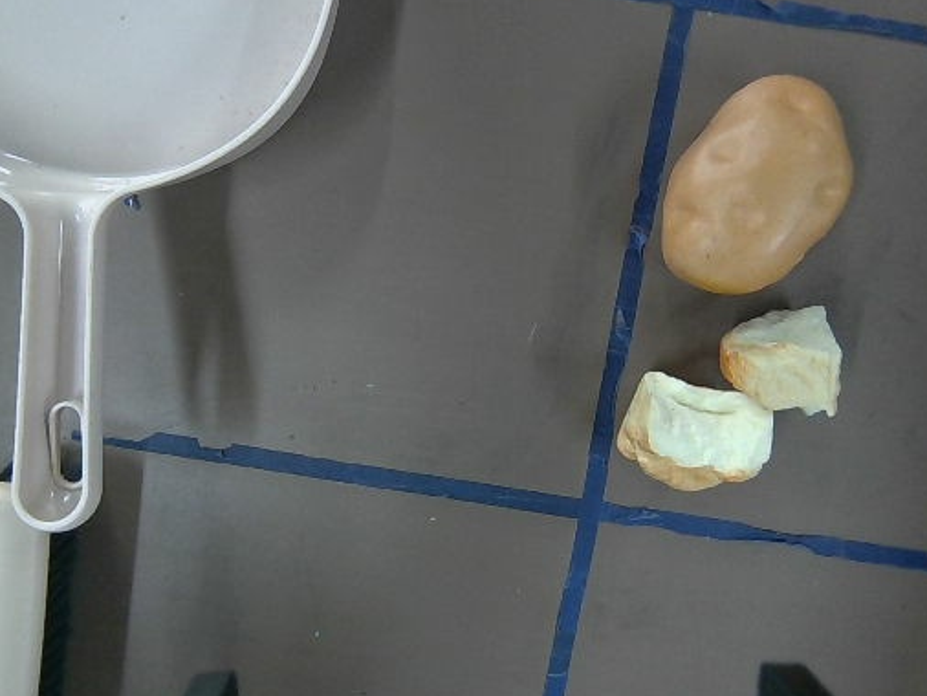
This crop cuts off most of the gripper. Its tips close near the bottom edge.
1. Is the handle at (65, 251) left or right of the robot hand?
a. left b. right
a.
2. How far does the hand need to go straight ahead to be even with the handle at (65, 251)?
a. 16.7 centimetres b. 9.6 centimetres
a.
